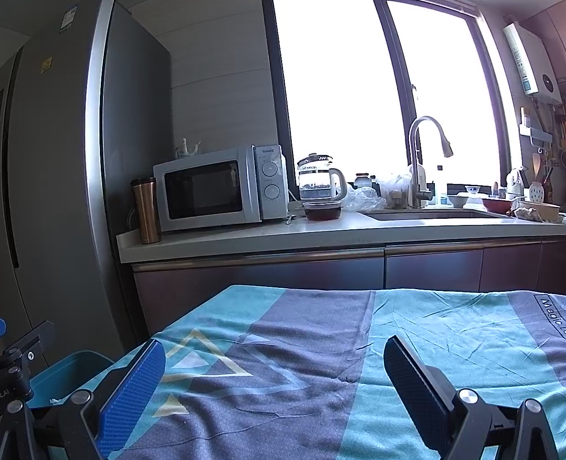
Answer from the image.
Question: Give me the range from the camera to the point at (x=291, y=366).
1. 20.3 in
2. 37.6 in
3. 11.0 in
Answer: 3

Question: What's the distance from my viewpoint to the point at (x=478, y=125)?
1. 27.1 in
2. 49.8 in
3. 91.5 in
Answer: 2

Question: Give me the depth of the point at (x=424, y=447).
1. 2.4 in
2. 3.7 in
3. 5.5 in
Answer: 3

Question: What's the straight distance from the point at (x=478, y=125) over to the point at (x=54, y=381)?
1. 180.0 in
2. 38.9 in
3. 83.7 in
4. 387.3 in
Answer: 3

